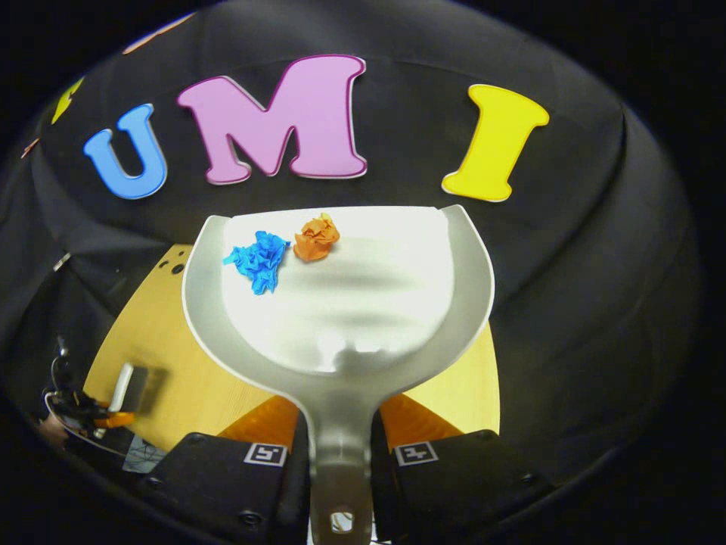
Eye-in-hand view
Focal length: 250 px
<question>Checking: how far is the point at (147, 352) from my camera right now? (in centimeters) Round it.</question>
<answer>~39 cm</answer>
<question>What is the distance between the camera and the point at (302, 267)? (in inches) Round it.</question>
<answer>~7 in</answer>
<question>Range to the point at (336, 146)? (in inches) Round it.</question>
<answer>~14 in</answer>
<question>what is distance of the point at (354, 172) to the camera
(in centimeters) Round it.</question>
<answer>~39 cm</answer>
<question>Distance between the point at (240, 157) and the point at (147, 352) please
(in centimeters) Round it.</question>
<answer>~57 cm</answer>
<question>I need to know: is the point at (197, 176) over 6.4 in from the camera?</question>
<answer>yes</answer>
